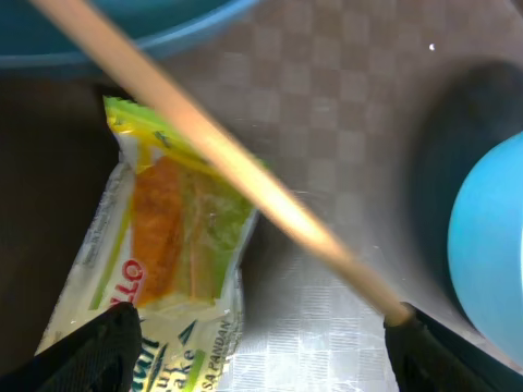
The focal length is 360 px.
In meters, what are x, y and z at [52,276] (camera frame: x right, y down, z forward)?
(-0.071, 0.027, 0.119)

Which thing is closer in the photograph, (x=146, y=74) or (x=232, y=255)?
(x=146, y=74)

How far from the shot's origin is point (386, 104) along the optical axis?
14.8 cm

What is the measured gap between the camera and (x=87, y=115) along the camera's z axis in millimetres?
124

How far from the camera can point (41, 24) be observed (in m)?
0.116

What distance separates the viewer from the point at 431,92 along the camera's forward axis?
0.153 m

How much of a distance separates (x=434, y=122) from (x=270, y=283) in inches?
3.87

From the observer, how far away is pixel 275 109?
138mm

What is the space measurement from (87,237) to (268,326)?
7.2cm

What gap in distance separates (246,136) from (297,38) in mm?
45

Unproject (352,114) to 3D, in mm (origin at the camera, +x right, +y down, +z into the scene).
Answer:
(37, -33, 145)

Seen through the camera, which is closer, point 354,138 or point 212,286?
point 212,286

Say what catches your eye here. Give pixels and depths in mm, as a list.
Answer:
- yellow-green snack wrapper (167,245): 115 mm
- wooden chopstick (228,163): 66 mm

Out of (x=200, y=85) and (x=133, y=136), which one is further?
(x=200, y=85)

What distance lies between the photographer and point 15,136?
118 millimetres

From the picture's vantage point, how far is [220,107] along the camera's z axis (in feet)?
0.439

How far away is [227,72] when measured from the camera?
13.5 centimetres

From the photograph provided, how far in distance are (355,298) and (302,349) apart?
0.096 feet
